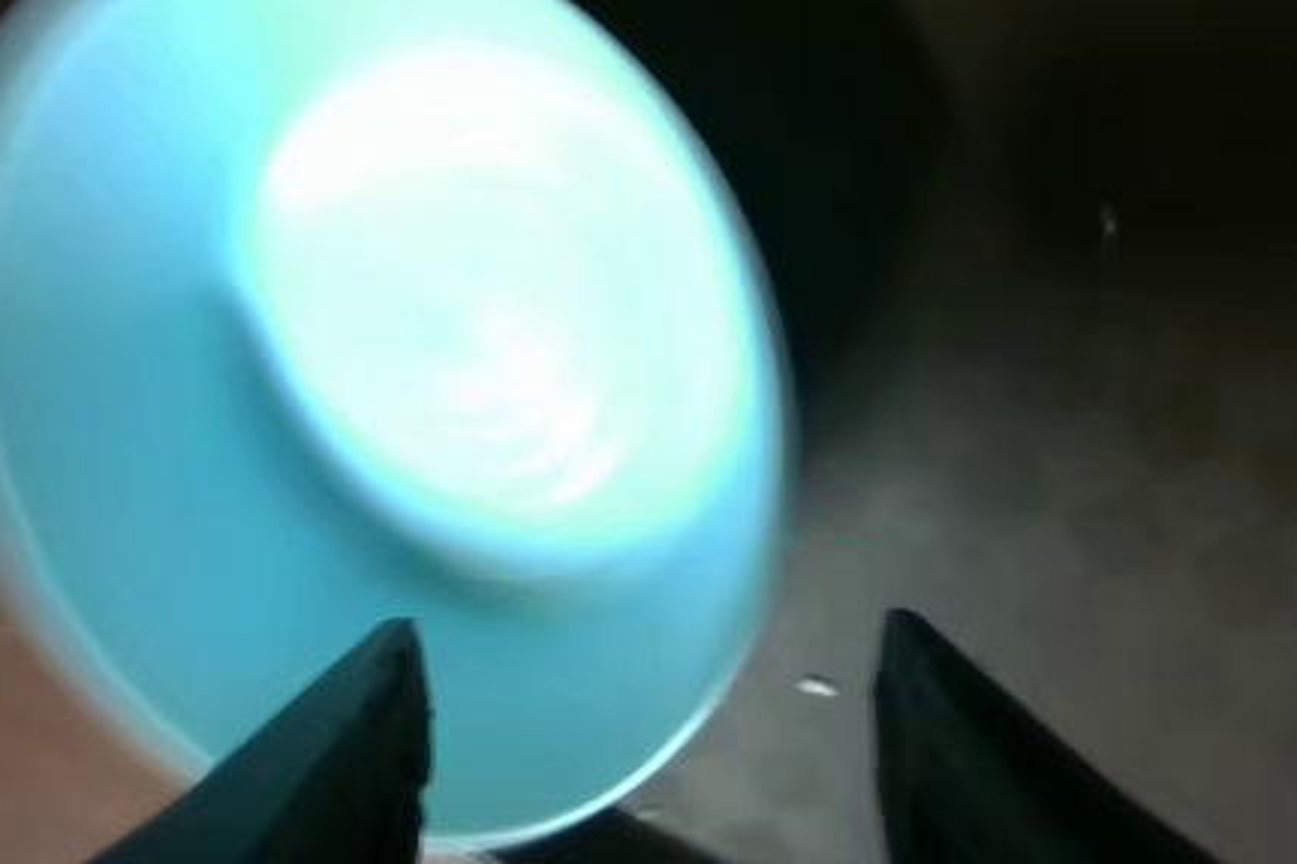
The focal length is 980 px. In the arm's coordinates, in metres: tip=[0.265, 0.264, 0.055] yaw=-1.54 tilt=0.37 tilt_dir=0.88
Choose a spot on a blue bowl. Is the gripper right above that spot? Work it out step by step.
Blue bowl: at (203, 531)
Where the gripper would land: (730, 522)
Error right in the picture ≈ -0.087 m
Error up in the picture ≈ -0.010 m
Picture right, in the arm's axes = (cos(yaw), sin(yaw)) = (cos(-1.54), sin(-1.54)) = (0.031, -1.000)
Picture up, in the arm's axes = (-sin(yaw), cos(yaw)) = (1.000, 0.031)
Move = error right × picture right + error up × picture up = -0.087 × (0.031, -1.000) + (-0.010) × (1.000, 0.031) = (-0.013, 0.087) m
Goal = tip + move = (0.265, 0.264) + (-0.013, 0.087) = (0.252, 0.351) m
Length of the move = √((-0.013)² + 0.087²) = 0.088 m
Lined up (within 0.02 m)? 0.088 ≥ 0.02, so no
